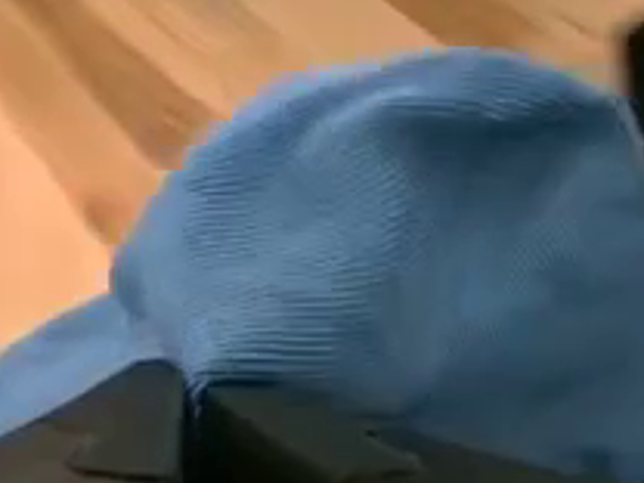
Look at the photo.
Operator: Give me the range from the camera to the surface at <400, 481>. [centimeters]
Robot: It's roughly 6.7cm from the lens.
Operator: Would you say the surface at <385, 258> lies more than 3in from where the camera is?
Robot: yes
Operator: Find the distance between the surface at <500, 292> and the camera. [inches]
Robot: Depth: 4.6in.
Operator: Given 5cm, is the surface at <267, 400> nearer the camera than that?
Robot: no
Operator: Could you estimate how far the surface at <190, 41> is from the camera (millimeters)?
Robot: The camera is 517mm from the surface at <190, 41>.
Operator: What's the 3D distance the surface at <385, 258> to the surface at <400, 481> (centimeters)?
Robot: Roughly 4.0cm.
